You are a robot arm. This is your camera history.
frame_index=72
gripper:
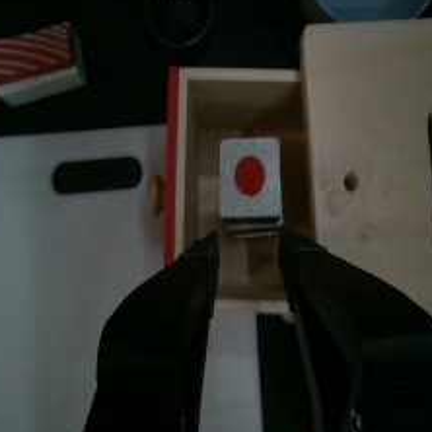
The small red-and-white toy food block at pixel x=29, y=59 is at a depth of 268 mm.
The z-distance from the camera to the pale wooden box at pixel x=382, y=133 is 183 mm.
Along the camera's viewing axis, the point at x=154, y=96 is 294 mm out.
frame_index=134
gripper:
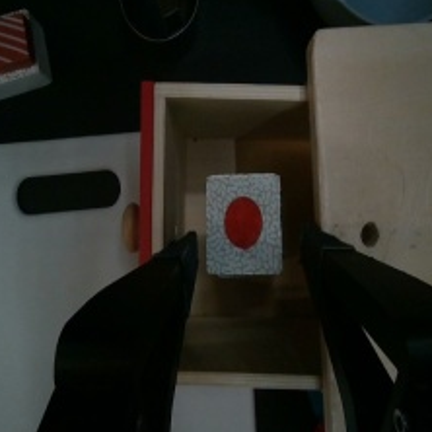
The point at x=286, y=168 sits 246 mm from the camera.
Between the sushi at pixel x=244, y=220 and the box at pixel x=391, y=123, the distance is 81 mm.
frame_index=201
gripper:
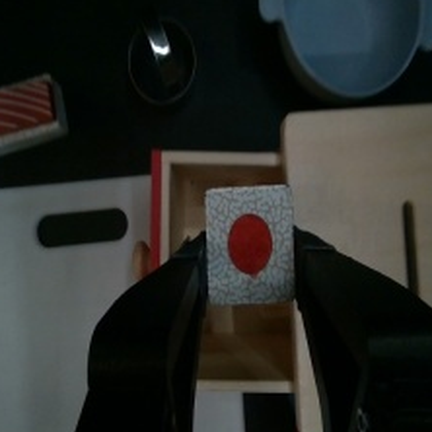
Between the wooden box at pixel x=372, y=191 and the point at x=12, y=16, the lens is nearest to the wooden box at pixel x=372, y=191.
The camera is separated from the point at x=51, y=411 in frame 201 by 281 mm.
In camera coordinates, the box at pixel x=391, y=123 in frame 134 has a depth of 145 mm.
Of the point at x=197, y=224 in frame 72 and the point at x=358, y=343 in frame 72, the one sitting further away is the point at x=197, y=224 in frame 72.
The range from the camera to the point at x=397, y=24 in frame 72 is 189 mm.
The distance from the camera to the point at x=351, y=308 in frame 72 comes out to 78 mm.
